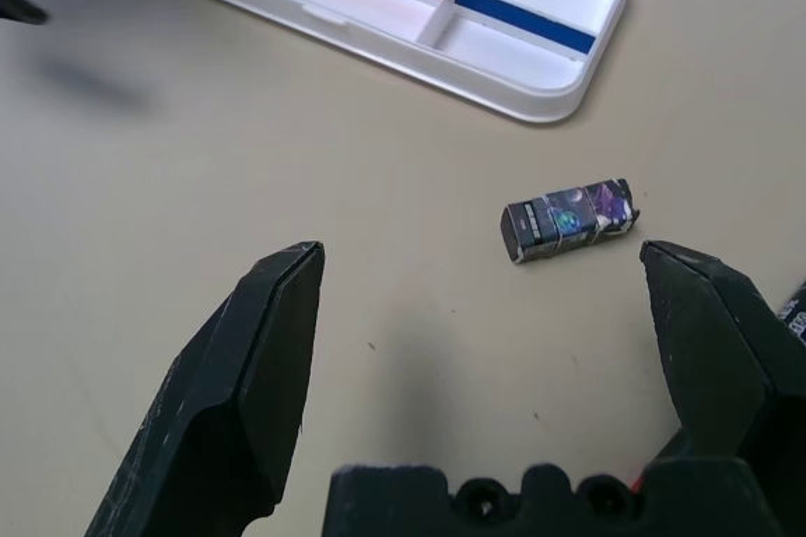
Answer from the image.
**If the camera were level and pointing due south, would the small dark block at column 568, row 218 be toward the west or east?**
West

**To slide the small dark block at column 568, row 218 away from the centre of the photo, which side of it should I push, right or left?**
Left

